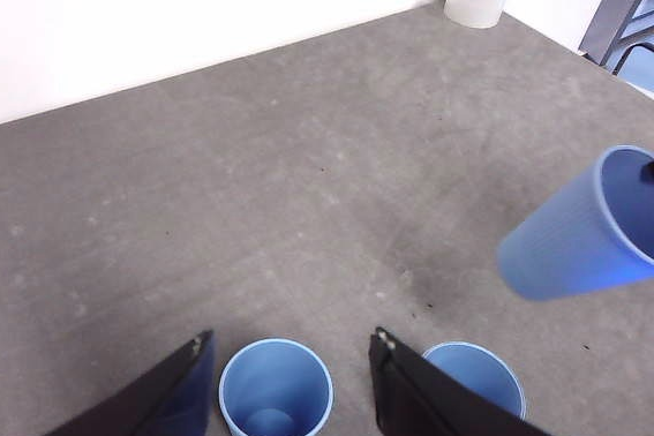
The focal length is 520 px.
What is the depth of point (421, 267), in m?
0.613
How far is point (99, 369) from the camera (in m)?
0.497
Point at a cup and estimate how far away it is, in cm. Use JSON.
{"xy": [588, 240], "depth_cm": 36.9}
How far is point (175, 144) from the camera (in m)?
0.714
